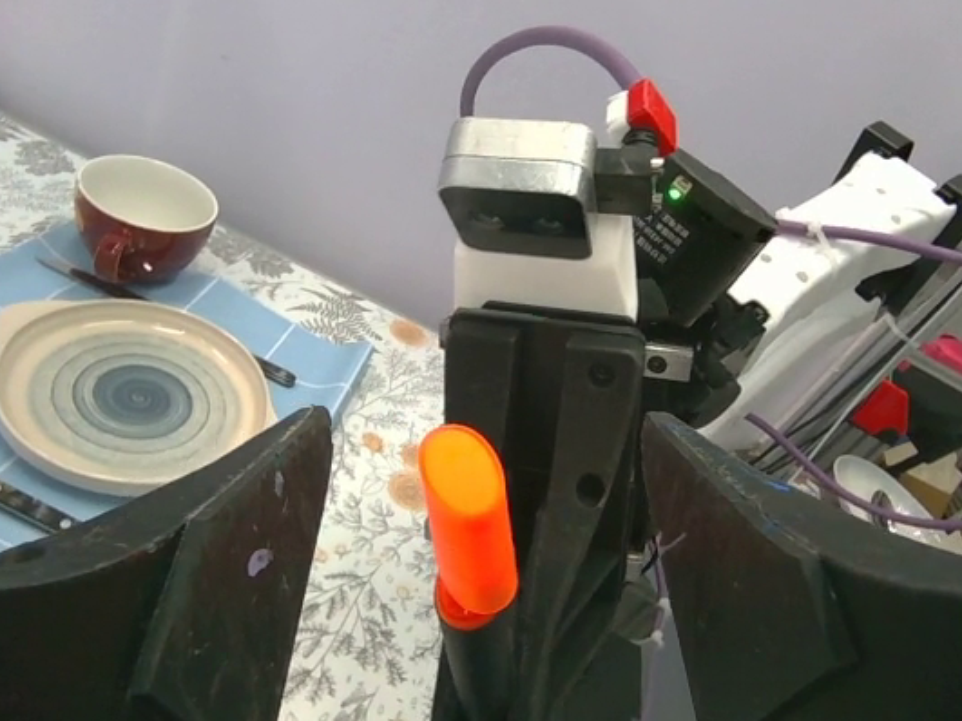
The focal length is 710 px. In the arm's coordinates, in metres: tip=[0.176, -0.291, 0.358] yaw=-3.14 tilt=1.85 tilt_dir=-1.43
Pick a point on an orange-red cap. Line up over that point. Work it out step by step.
Orange-red cap: at (468, 513)
Where the gripper would land: below the picture
Offset right in the picture ≈ -0.001 m
Offset up in the picture ≈ -0.021 m (measured parallel to the ground, though from here the point appears above the landing spot)
Picture right, in the arm's axes = (cos(yaw), sin(yaw)) = (cos(-3.14), sin(-3.14)) = (-1.000, -0.002)
Picture up, in the arm's axes = (-sin(yaw), cos(yaw)) = (0.002, -1.000)
Move = offset right * picture right + offset up * picture up = -0.001 * (-1.000, -0.002) + (-0.021) * (0.002, -1.000) = (0.001, 0.021) m
New position = tip + move = (0.176, -0.291) + (0.001, 0.021) = (0.177, -0.270) m
Length of the move = sqrt(0.001^2 + 0.021^2) = 0.021 m
Lined up to begin with (within 0.02 m)? 0.021 >= 0.02, so no
